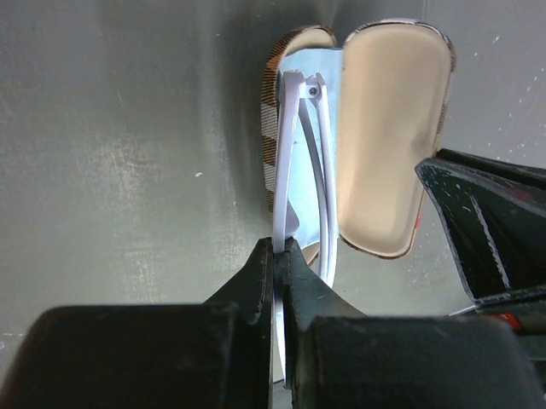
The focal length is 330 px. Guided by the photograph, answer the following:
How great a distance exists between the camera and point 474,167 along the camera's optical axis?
173 mm

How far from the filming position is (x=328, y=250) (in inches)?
5.52

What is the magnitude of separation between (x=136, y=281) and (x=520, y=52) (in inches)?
13.43

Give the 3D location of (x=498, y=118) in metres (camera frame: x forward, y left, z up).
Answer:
(0.297, -0.200, 0.078)

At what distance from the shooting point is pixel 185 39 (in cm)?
16.1

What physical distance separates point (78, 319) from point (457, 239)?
18.7cm

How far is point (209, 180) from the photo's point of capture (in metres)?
0.21

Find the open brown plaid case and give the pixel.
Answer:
[271,128]

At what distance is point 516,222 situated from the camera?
0.15 metres

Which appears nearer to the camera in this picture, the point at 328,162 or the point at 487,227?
the point at 328,162

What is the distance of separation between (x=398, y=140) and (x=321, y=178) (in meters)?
0.09

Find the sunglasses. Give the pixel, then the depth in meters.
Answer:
[285,145], 0.105 meters

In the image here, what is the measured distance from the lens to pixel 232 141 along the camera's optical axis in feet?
0.66

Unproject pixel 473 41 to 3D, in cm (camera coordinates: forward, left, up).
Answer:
(23.6, -14.0, 11.8)

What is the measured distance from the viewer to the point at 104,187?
0.18 meters

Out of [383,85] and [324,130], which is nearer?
[324,130]

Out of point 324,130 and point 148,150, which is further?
point 148,150

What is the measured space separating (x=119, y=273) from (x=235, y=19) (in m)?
0.17

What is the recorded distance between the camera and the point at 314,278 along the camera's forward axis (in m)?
0.10
